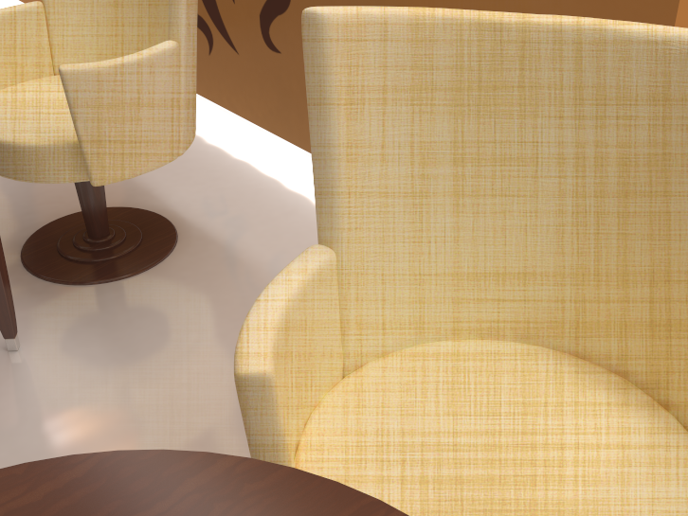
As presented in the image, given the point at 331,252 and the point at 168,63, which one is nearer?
the point at 331,252

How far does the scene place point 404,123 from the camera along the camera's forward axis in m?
1.25

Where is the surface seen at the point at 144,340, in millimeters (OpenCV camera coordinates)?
(-523, 216, 2198)

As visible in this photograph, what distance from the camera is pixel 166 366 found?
82.8 inches

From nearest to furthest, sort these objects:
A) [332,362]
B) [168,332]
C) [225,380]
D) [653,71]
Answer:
[653,71], [332,362], [225,380], [168,332]

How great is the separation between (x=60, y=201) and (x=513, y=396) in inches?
81.2

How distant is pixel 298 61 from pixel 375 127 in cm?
169

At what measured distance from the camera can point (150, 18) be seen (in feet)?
8.25

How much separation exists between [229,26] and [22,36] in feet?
2.72

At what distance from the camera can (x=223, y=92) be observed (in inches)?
131

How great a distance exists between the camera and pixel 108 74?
2.04m

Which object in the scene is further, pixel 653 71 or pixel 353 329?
pixel 353 329

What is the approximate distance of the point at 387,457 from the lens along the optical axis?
118 centimetres

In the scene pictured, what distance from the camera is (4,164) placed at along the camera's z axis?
2.21 metres

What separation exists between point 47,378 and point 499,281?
48.4 inches

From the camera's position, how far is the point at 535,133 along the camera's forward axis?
49.9 inches

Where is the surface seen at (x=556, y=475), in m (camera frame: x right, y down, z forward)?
(0.29, 0.30, 1.15)

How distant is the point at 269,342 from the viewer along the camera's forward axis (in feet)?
3.51

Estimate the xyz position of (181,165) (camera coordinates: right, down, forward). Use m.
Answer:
(-0.61, -0.35, 3.13)

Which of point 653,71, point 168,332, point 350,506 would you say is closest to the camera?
point 350,506

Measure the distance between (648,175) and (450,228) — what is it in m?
0.30

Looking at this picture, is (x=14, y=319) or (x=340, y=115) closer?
(x=340, y=115)

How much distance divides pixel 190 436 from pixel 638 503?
3.51 feet
